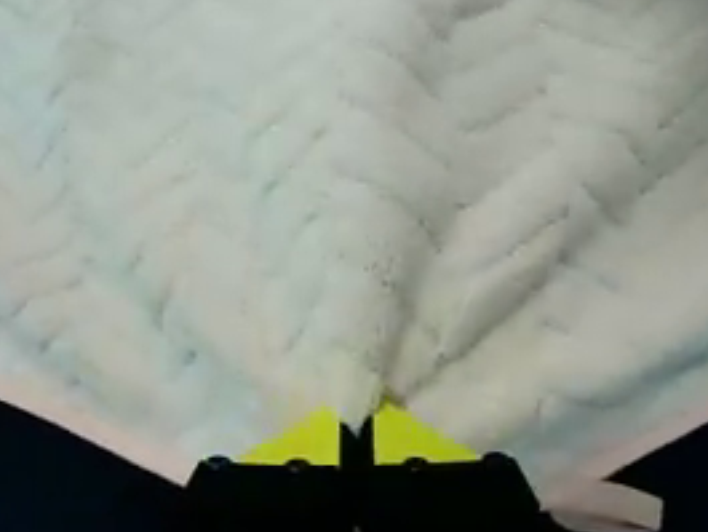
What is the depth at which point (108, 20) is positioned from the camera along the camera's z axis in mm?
163

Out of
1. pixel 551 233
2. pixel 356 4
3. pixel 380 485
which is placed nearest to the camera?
pixel 380 485

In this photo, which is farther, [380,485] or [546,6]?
[546,6]

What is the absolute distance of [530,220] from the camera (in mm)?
131

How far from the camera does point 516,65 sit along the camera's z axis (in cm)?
13.4

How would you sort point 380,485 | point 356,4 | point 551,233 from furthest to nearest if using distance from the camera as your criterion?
point 356,4 → point 551,233 → point 380,485

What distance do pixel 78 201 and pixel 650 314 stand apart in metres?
0.17

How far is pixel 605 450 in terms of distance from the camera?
0.441 ft

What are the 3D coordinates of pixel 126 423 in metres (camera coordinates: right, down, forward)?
(-0.066, 0.048, 0.154)

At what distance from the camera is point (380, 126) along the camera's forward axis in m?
0.13

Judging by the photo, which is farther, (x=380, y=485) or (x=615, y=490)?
(x=615, y=490)

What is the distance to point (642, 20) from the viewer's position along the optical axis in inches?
5.70

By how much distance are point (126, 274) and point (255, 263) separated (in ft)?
0.14

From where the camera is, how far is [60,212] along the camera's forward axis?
0.17 metres

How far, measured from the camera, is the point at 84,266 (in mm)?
164

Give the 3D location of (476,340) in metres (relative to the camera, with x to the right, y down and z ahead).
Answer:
(0.029, 0.018, 0.134)

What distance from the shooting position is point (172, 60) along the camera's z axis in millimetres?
161

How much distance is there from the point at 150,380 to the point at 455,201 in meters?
0.10

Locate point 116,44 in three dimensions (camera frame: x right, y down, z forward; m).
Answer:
(-0.078, -0.070, 0.163)

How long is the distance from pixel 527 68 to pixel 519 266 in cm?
5.0

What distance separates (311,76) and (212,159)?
0.124 ft

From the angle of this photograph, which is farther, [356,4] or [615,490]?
[356,4]

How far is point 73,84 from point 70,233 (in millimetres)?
50
